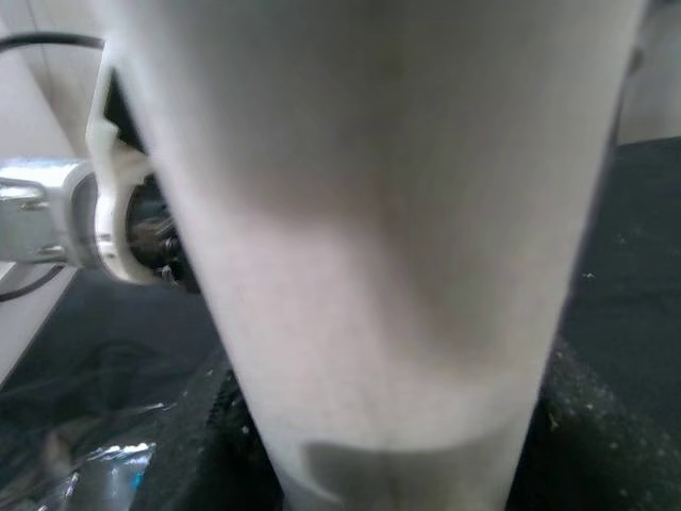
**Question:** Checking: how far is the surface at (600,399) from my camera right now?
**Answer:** I'd say 62 millimeters.

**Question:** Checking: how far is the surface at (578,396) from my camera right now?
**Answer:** I'd say 63 millimeters.

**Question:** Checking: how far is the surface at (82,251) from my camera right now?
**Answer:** I'd say 197 millimeters.

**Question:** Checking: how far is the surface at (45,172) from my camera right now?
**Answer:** I'd say 195 millimeters.

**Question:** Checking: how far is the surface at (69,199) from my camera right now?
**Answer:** I'd say 192 millimeters.

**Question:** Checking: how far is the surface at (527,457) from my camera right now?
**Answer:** I'd say 65 millimeters.

